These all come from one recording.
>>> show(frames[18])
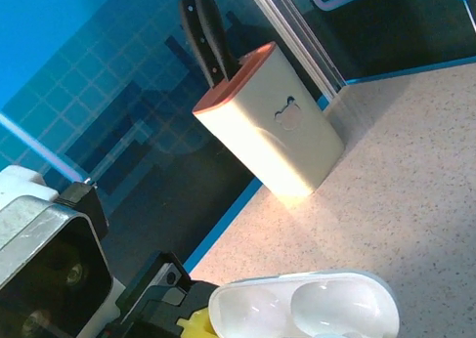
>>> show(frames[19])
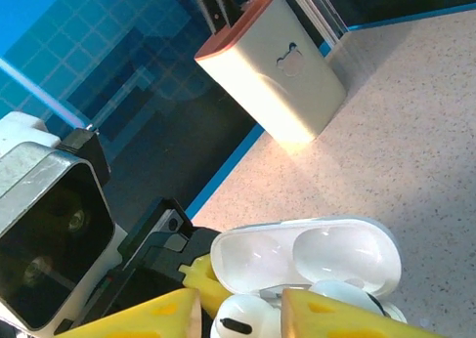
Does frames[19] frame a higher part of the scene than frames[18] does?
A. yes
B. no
B
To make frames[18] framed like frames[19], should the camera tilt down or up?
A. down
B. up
A
